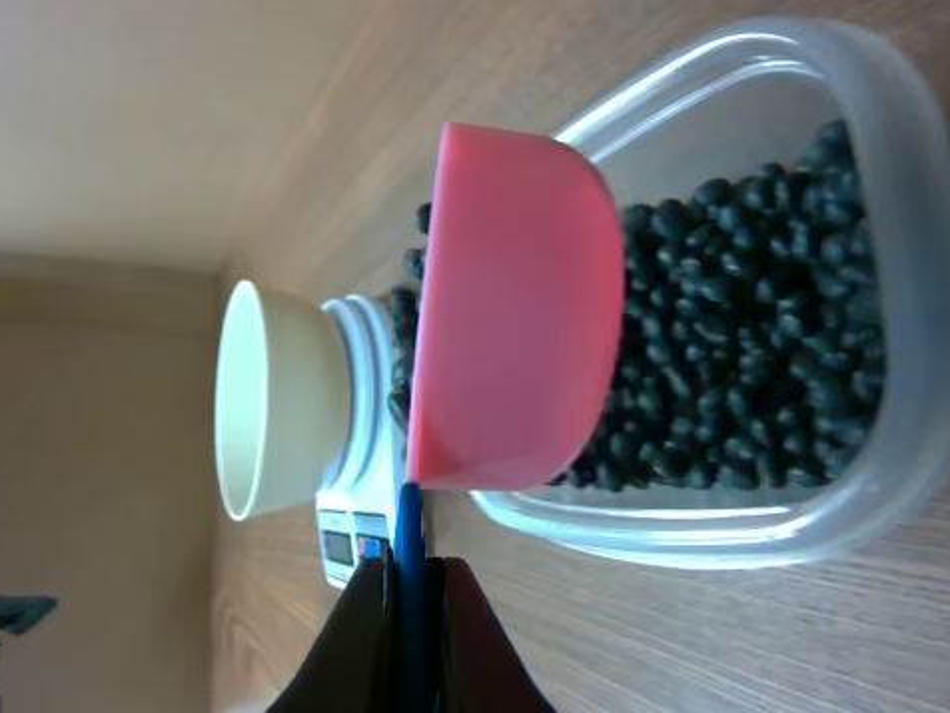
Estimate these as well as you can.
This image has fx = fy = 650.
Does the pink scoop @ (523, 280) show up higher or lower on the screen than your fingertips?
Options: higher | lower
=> higher
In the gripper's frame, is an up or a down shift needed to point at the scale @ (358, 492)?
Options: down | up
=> down
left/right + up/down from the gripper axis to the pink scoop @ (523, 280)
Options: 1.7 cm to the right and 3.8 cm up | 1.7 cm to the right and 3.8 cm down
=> 1.7 cm to the right and 3.8 cm up
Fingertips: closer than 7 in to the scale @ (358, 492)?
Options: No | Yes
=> No
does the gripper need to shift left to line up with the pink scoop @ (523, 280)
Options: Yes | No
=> No
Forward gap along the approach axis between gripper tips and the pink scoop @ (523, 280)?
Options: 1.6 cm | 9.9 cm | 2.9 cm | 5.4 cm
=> 2.9 cm
